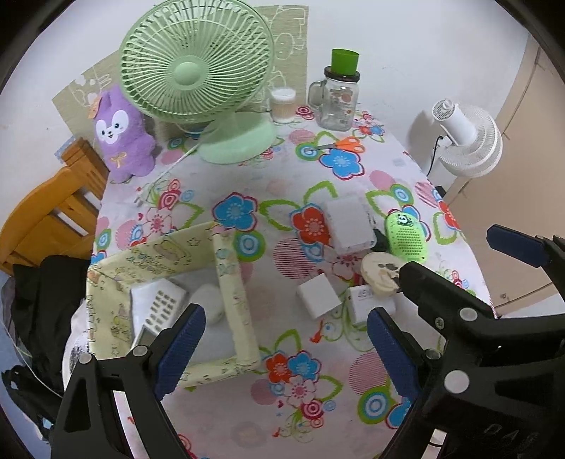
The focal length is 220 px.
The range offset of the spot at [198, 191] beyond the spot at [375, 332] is 26 centimetres.
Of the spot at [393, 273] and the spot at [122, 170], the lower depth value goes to the spot at [393, 273].
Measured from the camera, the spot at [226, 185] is 37 centimetres away.
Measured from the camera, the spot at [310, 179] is 36 centimetres away.
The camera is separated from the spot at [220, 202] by 35 centimetres.
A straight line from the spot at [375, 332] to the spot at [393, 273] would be 18 centimetres long.
